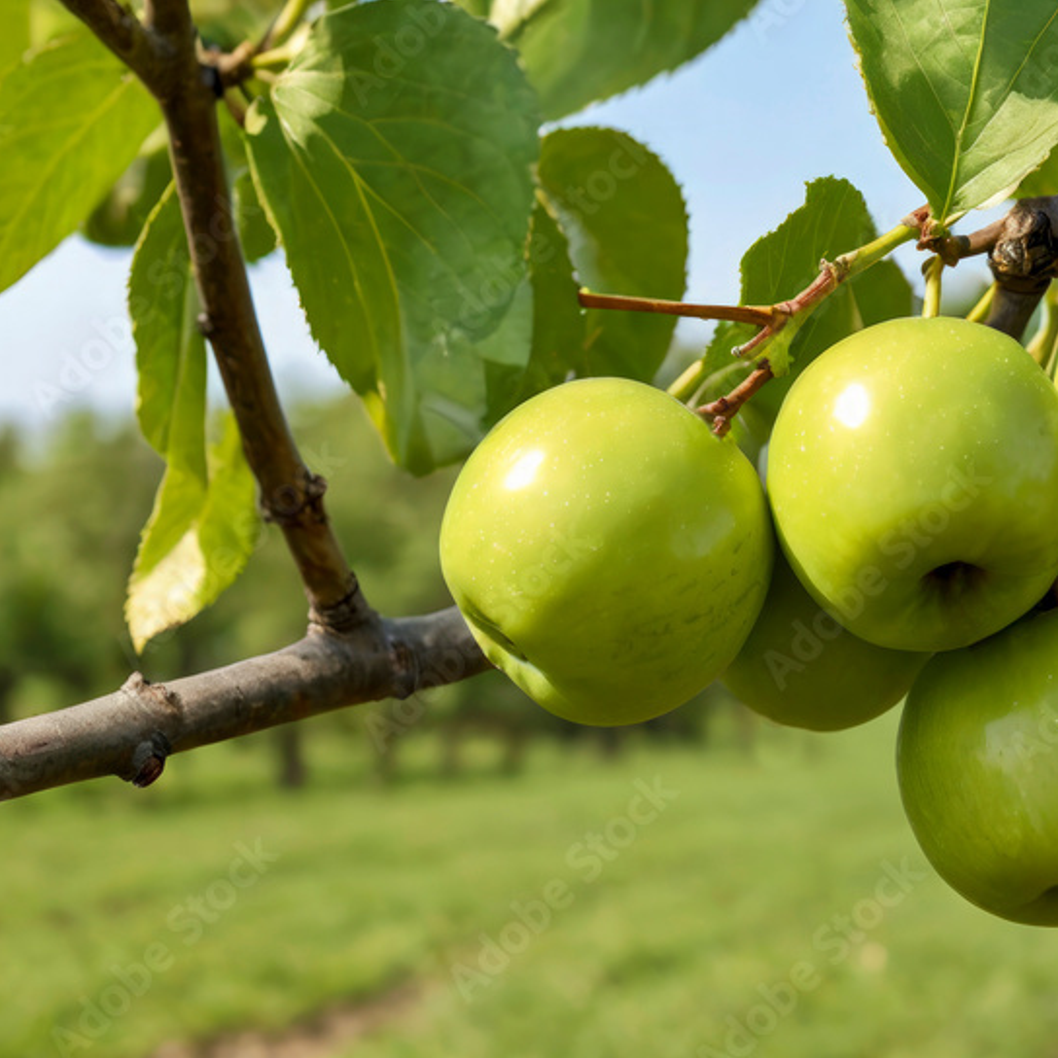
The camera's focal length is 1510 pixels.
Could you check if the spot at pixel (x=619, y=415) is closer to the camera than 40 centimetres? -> yes
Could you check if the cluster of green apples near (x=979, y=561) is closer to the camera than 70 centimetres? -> yes
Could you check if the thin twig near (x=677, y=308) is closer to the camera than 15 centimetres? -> no
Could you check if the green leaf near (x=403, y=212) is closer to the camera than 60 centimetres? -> yes
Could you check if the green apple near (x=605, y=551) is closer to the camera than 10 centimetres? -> no
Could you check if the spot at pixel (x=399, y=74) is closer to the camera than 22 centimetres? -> no
